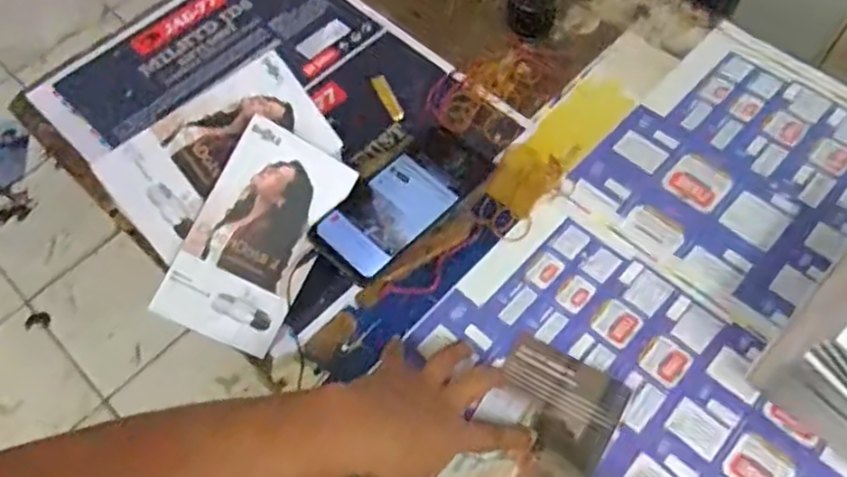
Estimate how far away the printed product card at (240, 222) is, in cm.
54.6
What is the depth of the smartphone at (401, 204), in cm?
57.0
